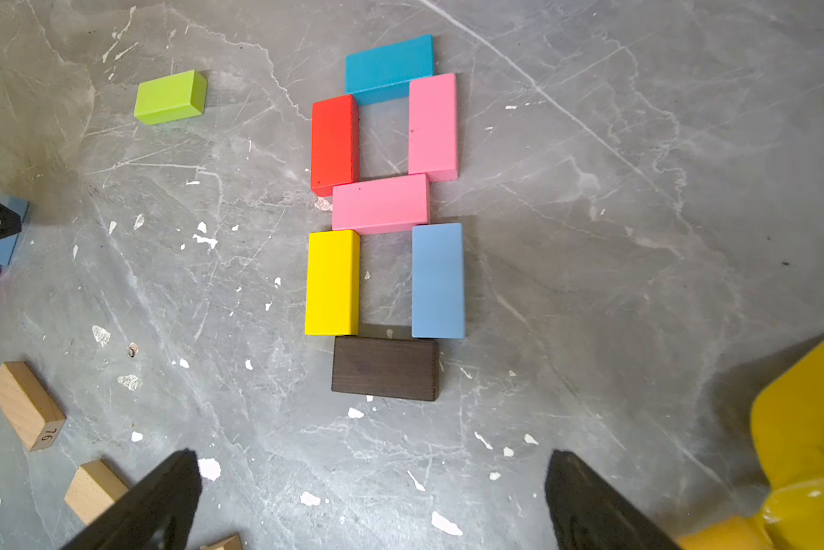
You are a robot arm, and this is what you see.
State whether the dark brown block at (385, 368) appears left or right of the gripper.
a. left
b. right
b. right
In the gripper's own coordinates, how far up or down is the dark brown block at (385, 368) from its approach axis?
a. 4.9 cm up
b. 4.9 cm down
b. 4.9 cm down
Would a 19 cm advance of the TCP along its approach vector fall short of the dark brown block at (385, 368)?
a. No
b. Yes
a. No
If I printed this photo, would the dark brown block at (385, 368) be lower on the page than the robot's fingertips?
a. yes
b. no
b. no
